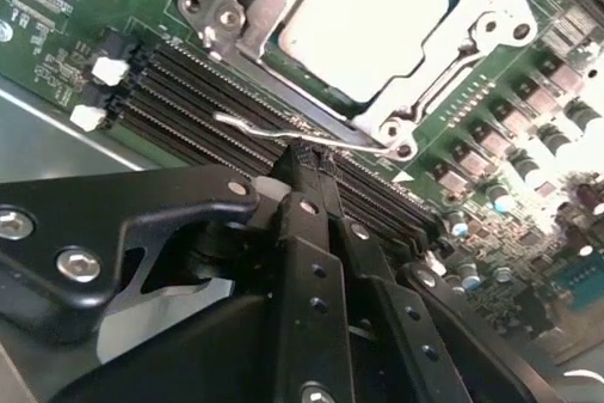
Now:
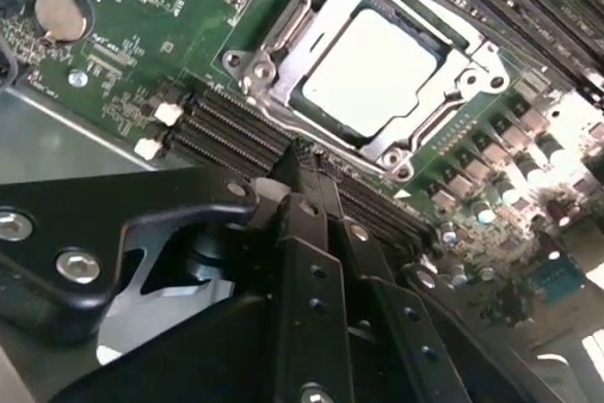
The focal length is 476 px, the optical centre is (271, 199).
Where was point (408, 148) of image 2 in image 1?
[411, 118]
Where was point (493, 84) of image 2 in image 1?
[517, 34]
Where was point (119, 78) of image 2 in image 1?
[52, 30]
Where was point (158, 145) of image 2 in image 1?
[100, 113]
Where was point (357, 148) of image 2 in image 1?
[348, 119]
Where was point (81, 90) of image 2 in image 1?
[6, 46]
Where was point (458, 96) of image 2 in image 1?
[474, 49]
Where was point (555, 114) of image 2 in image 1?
[592, 73]
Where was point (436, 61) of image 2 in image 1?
[447, 2]
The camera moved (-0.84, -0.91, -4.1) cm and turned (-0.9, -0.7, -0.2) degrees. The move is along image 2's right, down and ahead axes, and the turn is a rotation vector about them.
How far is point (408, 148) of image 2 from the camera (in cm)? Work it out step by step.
In image 1: (411, 118)
Lens distortion: small
Corrected for the turn = (411, 118) rotated by (0.9, 0.7, 0.2) degrees = (418, 110)
Shift in y = 110 - 148 = -38 px
Pixels from centre = 110 - 199 = -89 px
Depth = (focal length × move down - pixels from centre × move ahead) / shift = (476 × (-0.91) - (-89) × (-4.1)) / (-38) = (-433.16 - 364.9) / (-38) = -798.06 / (-38) = 21.0 cm
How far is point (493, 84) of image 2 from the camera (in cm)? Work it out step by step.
In image 1: (517, 34)
Lens distortion: small
Corrected for the turn = (517, 34) rotated by (0.9, 0.7, 0.2) degrees = (526, 25)
Shift in y = 25 - 84 = -59 px
Pixels from centre = 25 - 199 = -174 px
Depth = (focal length × move down - pixels from centre × move ahead) / shift = (476 × (-0.91) - (-174) × (-4.1)) / (-59) = (-433.16 - 713.4) / (-59) = -1146.56 / (-59) = 19.4 cm
